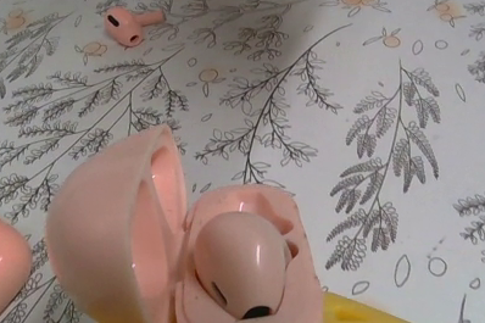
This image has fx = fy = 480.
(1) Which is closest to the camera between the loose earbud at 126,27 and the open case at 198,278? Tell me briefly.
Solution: The open case.
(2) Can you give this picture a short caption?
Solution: Pink earbuds on a leafy-patterned surface
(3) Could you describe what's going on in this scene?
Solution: An open pink case holds one earbud, while another pink earbud lies farther back on a white surface printed with leafy sprigs. Something yellow shows along the bottom edge, and a rounded pink shape pokes in at the left.
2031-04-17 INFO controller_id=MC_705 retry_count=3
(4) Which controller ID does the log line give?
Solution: MC_705
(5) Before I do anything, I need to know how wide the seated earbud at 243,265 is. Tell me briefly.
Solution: The seated earbud at 243,265: about 1.3 cm.
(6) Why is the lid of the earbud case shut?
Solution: It isn't shut; the lid is open.
